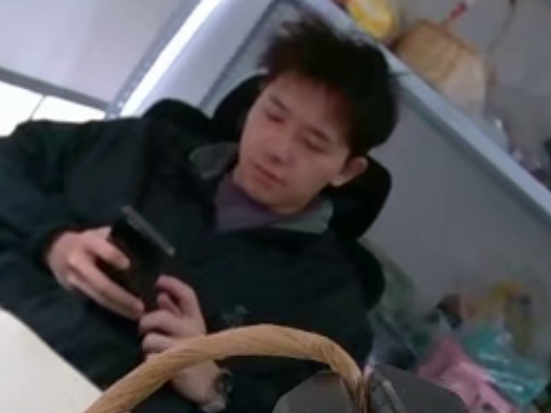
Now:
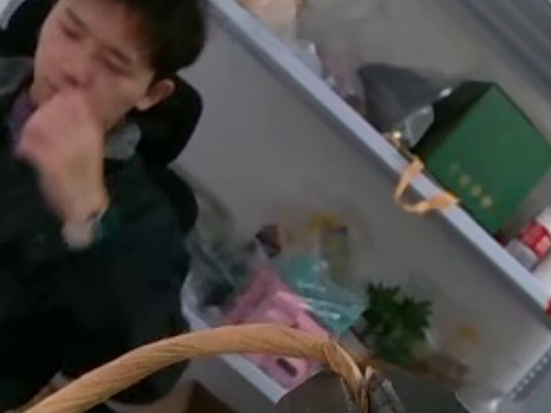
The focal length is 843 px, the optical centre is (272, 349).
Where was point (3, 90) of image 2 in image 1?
[209, 173]
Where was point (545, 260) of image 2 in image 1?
out of view
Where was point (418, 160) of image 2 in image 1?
out of view
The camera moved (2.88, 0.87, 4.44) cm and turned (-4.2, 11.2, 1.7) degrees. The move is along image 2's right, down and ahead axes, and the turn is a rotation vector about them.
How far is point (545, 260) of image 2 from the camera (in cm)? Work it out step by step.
Match in image 1: out of view, so can't triangulate
Depth ≈ 161.8 cm
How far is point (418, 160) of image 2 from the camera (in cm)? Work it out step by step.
Match in image 1: out of view, so can't triangulate
Depth ≈ 154.0 cm
